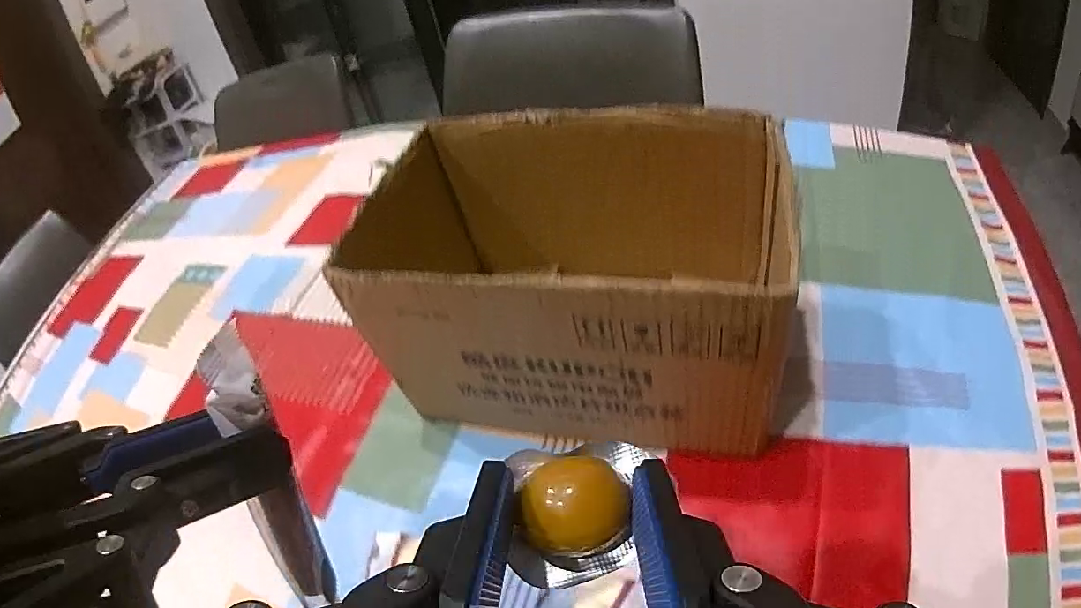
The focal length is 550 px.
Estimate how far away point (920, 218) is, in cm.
41.9
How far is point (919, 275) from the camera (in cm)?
37.7
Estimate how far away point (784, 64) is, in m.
1.174
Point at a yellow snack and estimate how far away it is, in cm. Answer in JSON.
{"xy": [571, 499], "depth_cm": 11.2}
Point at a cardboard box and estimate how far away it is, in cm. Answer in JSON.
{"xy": [561, 257], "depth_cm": 41.3}
